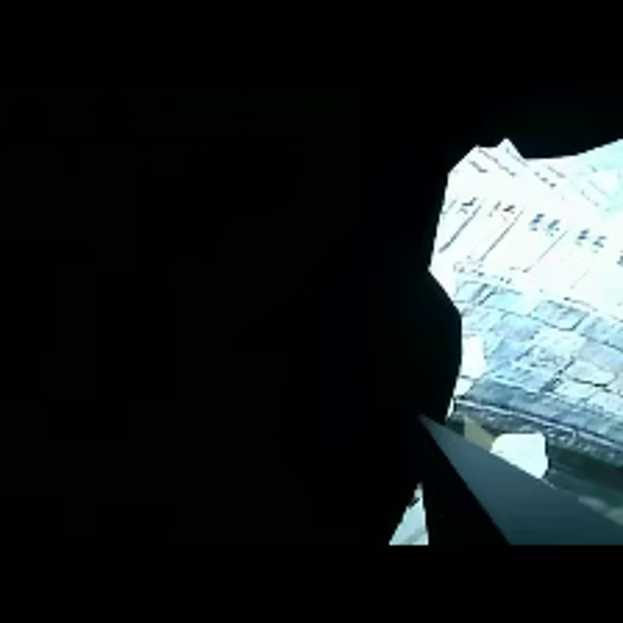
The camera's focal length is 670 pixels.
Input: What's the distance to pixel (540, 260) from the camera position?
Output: around 11.7 inches
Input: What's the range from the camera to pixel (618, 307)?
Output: around 11.5 inches
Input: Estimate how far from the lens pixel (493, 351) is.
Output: around 12.3 inches
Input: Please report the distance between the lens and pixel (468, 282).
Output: around 12.1 inches
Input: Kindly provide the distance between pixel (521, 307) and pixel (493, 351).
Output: around 1.0 inches
